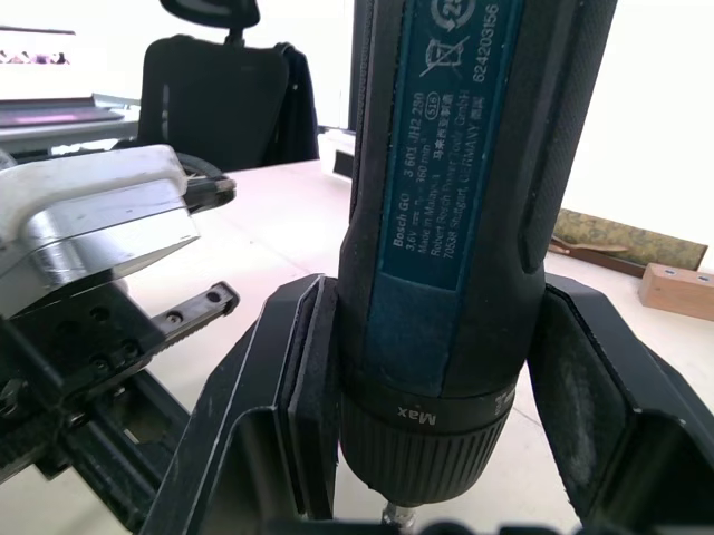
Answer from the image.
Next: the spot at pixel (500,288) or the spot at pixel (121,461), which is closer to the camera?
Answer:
The spot at pixel (500,288).
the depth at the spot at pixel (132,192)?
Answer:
Around 0.106 m.
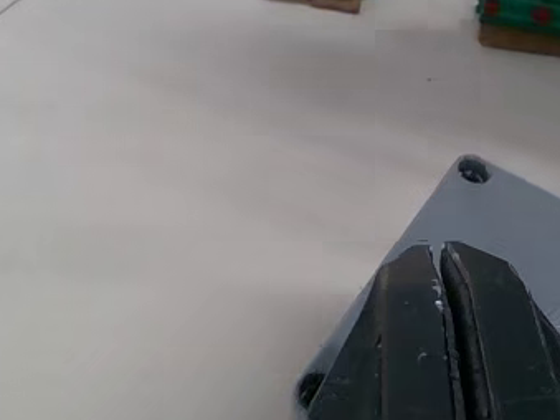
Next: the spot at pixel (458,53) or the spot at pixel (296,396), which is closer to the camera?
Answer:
The spot at pixel (296,396).
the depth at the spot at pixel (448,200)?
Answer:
Around 0.132 m.
